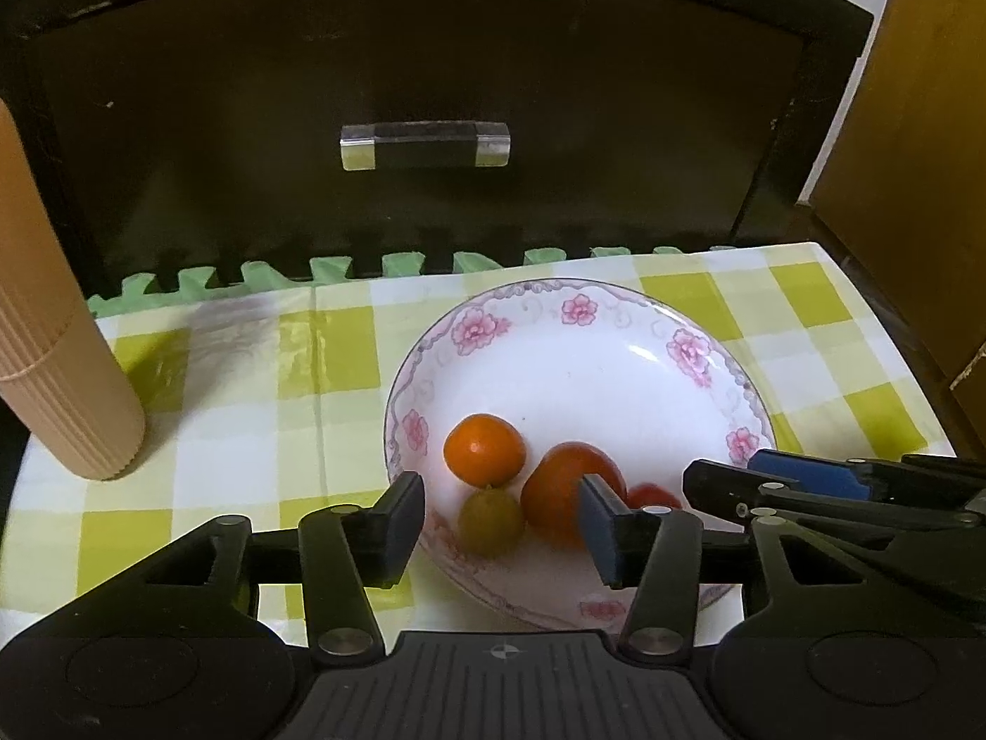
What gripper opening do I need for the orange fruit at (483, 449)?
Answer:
approx. 3.2cm
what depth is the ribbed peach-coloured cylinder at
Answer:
approx. 15.4cm
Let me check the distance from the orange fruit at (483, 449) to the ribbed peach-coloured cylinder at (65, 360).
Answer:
approx. 17.9cm
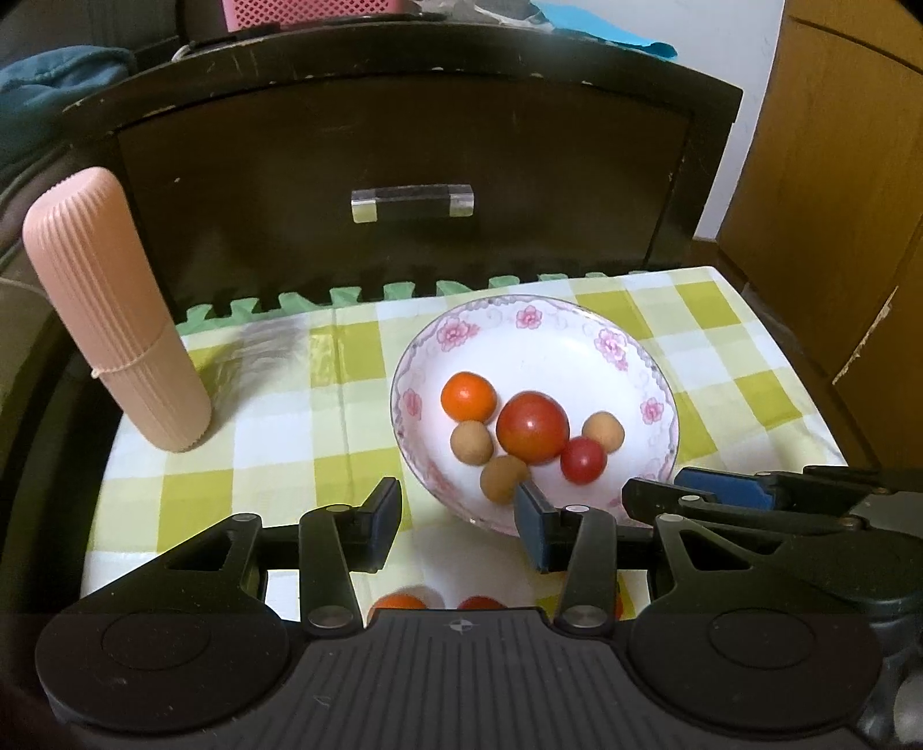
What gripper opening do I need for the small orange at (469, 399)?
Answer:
approx. 3.4cm
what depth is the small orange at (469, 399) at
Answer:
approx. 25.9cm
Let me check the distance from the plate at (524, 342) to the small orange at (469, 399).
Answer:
approx. 8.4cm
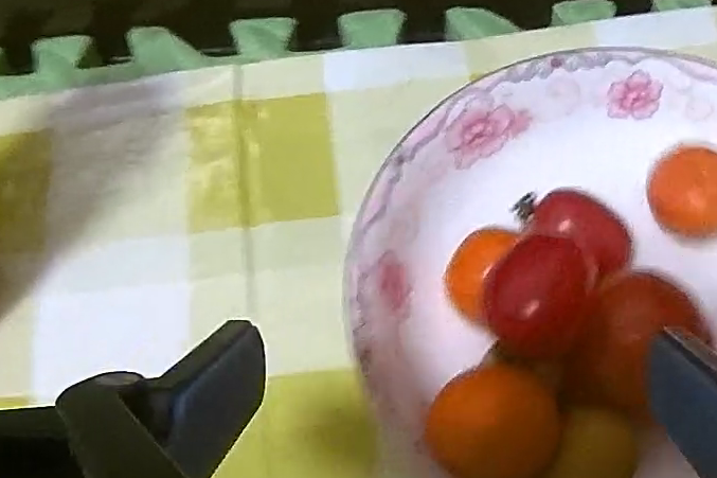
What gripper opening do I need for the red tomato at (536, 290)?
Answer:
approx. 2.7cm
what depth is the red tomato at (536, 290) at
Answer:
approx. 19.9cm
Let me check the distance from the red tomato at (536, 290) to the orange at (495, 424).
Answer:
approx. 3.6cm
